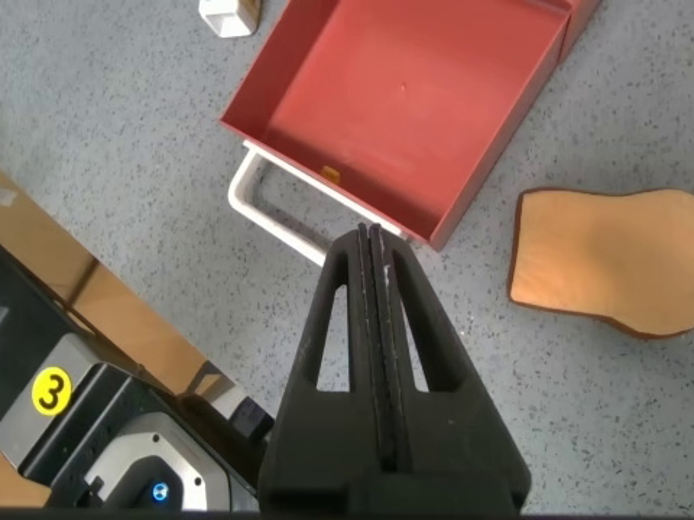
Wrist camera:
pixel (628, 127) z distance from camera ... 34.1 cm.
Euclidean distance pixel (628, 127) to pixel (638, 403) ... 19.2 cm.
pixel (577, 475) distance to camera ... 31.6 cm.
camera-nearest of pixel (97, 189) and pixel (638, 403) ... Pixel (638, 403).
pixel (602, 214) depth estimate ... 31.6 cm.
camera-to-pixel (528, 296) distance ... 32.2 cm.
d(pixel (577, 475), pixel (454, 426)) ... 30.7 cm.
